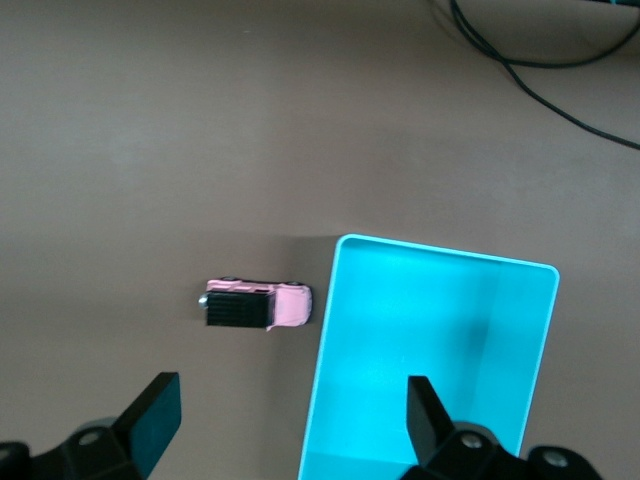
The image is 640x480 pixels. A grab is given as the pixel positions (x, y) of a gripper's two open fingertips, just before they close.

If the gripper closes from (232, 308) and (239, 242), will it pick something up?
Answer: No

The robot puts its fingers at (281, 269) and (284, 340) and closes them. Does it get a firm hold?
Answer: Yes

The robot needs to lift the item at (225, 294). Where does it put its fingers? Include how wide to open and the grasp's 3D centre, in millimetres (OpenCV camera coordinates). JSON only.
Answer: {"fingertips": [[254, 270], [260, 334]], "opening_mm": 80, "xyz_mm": [-80, 75, 474]}

